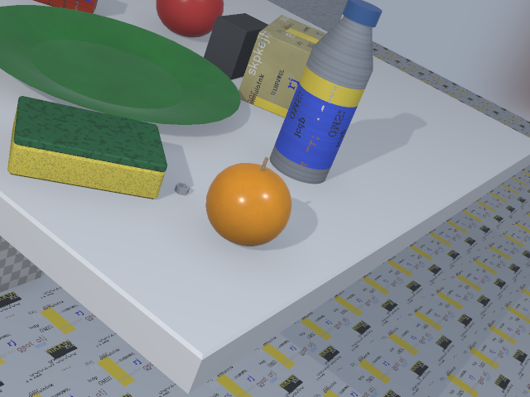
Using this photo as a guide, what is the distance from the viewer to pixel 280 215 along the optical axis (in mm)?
487

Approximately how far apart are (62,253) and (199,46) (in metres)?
0.49

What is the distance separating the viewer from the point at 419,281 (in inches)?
93.58

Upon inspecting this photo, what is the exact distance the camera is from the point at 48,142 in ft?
1.57

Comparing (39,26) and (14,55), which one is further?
(39,26)

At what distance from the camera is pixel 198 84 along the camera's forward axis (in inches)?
28.82

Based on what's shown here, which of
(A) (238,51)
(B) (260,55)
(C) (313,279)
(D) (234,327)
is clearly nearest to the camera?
(D) (234,327)

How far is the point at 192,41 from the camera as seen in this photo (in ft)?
2.89

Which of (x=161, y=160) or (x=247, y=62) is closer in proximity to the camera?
(x=161, y=160)

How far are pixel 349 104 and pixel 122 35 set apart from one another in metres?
0.29

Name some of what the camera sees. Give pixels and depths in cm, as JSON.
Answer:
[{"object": "bottle", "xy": [327, 96], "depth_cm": 60.1}]

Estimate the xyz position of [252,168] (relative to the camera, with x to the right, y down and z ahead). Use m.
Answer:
(-0.009, -0.021, 0.493)

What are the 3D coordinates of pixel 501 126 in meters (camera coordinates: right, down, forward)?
(0.338, -0.104, 1.039)

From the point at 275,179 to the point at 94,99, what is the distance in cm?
21.5

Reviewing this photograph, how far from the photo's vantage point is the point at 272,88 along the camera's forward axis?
0.75 metres

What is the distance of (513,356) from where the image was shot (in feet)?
7.14

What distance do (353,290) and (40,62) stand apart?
1.65 meters

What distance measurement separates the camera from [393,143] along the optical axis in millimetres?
812
